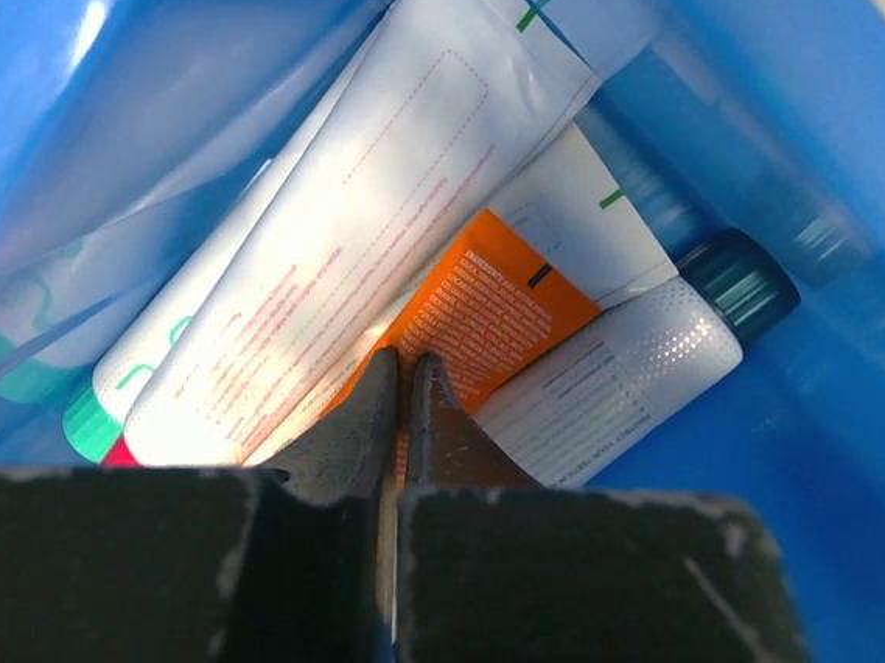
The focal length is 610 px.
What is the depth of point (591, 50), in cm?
13.1
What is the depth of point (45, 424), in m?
0.181
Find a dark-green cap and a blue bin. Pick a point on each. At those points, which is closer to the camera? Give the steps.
Dark-green cap: pixel (736, 274), depth: about 14.5 cm
Blue bin: pixel (140, 44), depth: about 6.7 cm
Compare the depths: 6.7 < 14.5
Closer: blue bin
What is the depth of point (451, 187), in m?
0.141
